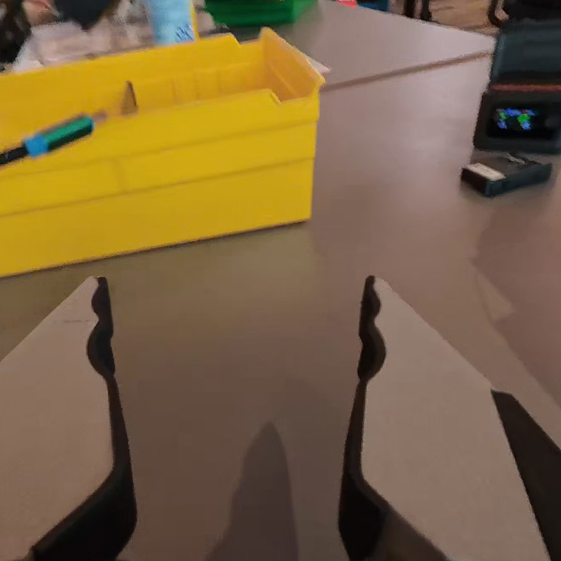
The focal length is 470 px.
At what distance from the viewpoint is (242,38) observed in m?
0.993

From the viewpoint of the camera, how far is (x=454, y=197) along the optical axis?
1.305 ft

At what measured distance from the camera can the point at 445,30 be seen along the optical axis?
855mm

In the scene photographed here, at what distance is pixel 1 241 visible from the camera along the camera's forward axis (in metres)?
0.318

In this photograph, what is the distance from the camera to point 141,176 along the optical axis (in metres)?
0.322

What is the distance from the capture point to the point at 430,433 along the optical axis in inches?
3.20

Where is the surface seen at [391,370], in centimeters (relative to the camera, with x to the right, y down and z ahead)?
(2.2, 1.9, 9.7)

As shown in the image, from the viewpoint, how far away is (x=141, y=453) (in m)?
0.216

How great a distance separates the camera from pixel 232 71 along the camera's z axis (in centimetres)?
48.8

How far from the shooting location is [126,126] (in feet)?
0.979
